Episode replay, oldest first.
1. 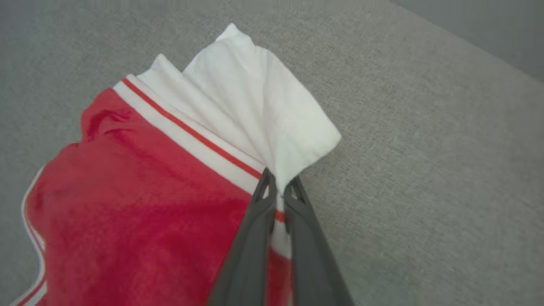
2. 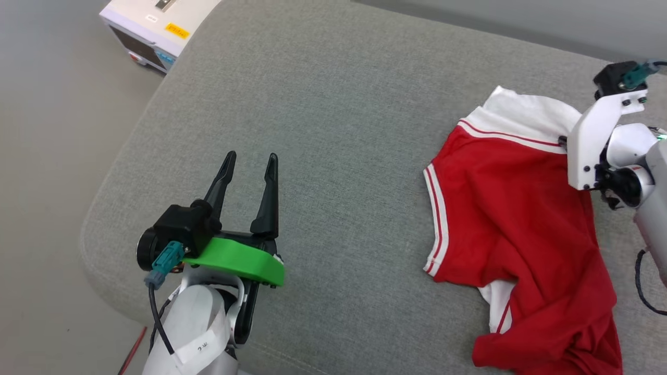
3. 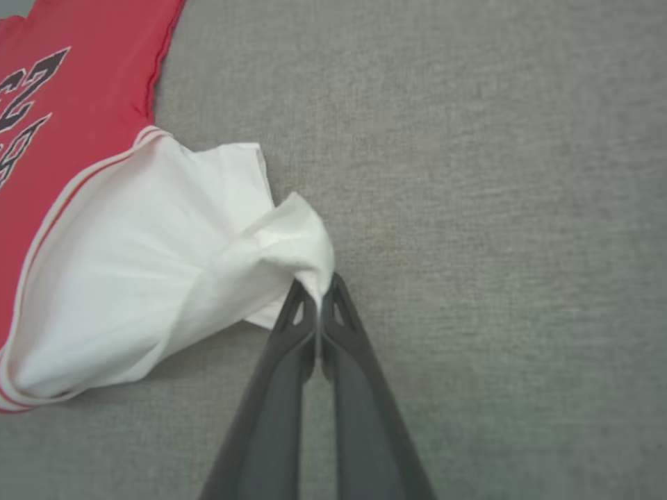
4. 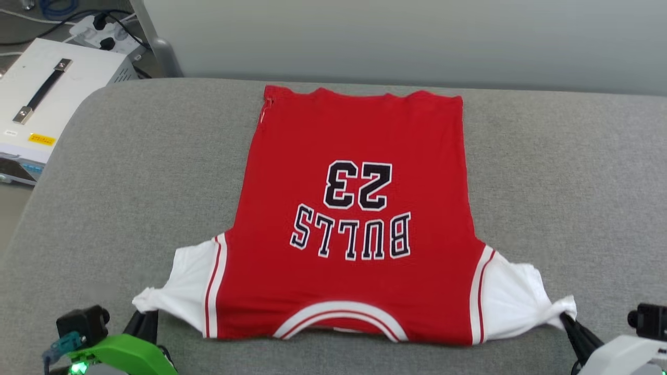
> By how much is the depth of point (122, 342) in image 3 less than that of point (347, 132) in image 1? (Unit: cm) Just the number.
2.5
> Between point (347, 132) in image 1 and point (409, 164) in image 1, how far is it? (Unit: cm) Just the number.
4.6
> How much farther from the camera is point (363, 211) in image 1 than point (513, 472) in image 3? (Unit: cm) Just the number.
3.7
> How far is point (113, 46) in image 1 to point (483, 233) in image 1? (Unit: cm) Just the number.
29.6
